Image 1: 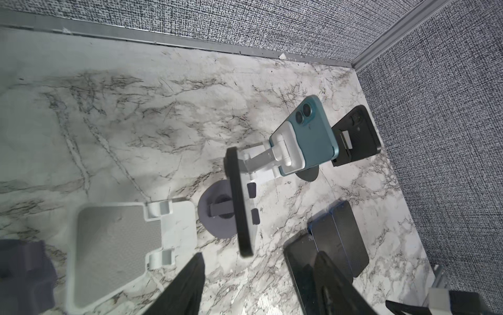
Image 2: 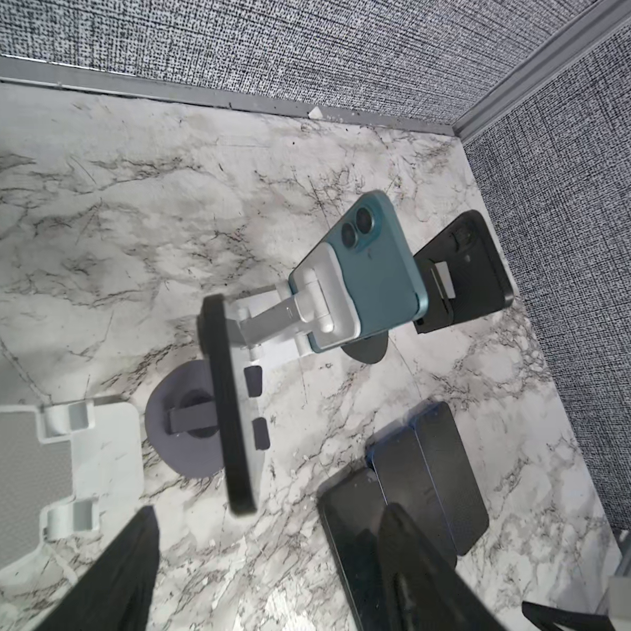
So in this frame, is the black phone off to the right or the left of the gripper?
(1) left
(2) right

2

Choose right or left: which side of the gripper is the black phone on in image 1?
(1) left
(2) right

2

